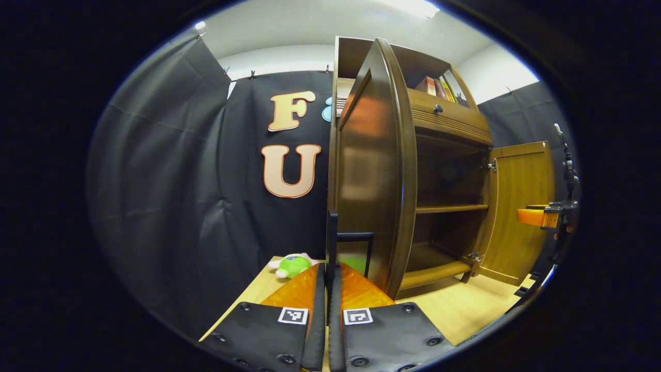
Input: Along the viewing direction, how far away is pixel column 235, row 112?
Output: About 0.833 m.
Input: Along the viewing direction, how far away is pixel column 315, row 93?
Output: About 0.863 m.
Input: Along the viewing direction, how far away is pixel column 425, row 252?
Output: About 0.641 m.
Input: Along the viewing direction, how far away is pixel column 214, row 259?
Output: About 0.625 m.
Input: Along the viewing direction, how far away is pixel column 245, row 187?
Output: About 0.884 m.
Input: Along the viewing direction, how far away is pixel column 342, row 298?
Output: About 0.087 m.
